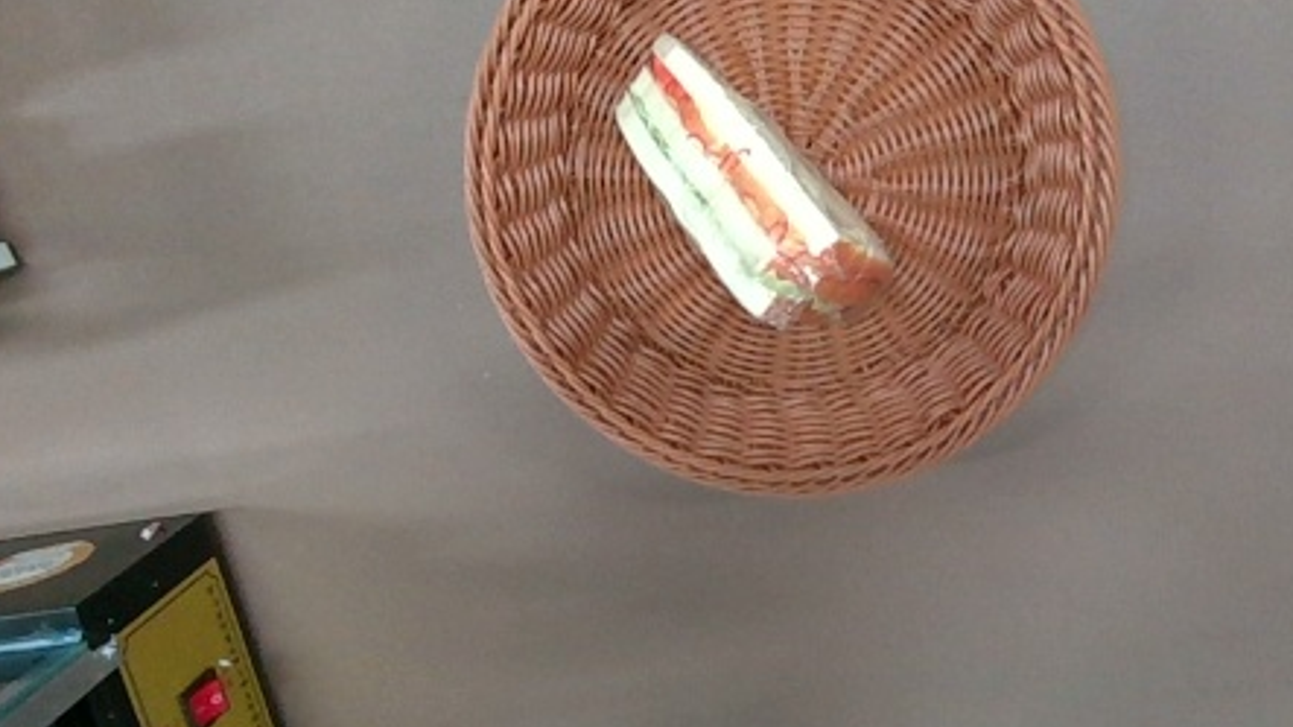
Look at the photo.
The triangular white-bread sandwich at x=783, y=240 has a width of 5.5 cm.
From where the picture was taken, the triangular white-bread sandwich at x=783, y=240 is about 44.3 cm away.
